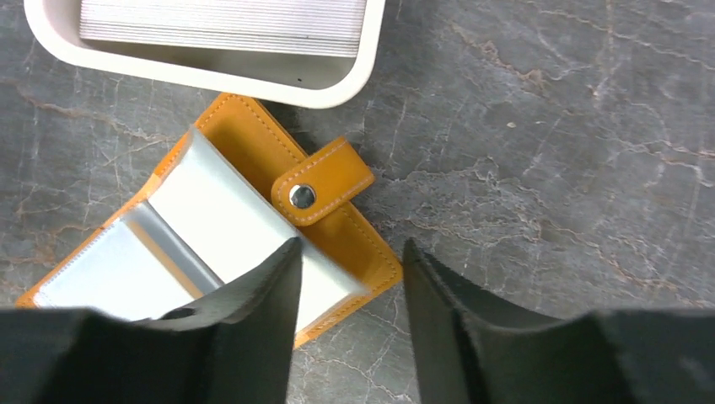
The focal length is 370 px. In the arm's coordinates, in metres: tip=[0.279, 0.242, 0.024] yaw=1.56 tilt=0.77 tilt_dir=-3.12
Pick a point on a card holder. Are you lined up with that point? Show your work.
Card holder: at (254, 143)
Spot straight below the gripper: (351, 244)
Offset right in the picture ≈ -0.038 m
Offset up in the picture ≈ 0.041 m
Picture right, in the arm's axes = (cos(yaw), sin(yaw)) = (cos(1.56), sin(1.56)) = (0.011, 1.000)
Picture up, in the arm's axes = (-sin(yaw), cos(yaw)) = (-1.000, 0.011)
Move = offset right × picture right + offset up × picture up = -0.038 × (0.011, 1.000) + 0.041 × (-1.000, 0.011) = (-0.041, -0.038) m
Goal = tip + move = (0.279, 0.242) + (-0.041, -0.038) = (0.238, 0.204) m
Length of the move = √((-0.041)² + (-0.038)²) = 0.056 m
Lined up (within 0.02 m)? 0.056 ≥ 0.02, so no
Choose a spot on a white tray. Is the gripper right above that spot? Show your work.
White tray: at (311, 82)
Spot straight below the gripper: (351, 244)
Offset right in the picture ≈ -0.010 m
Offset up in the picture ≈ 0.057 m
Picture right, in the arm's axes = (cos(yaw), sin(yaw)) = (cos(1.56), sin(1.56)) = (0.011, 1.000)
Picture up, in the arm's axes = (-sin(yaw), cos(yaw)) = (-1.000, 0.011)
Move = offset right × picture right + offset up × picture up = -0.010 × (0.011, 1.000) + 0.057 × (-1.000, 0.011) = (-0.057, -0.009) m
Goal = tip + move = (0.279, 0.242) + (-0.057, -0.009) = (0.222, 0.233) m
Length of the move = √((-0.057)² + (-0.009)²) = 0.058 m
Lined up (within 0.02 m)? 0.058 ≥ 0.02, so no
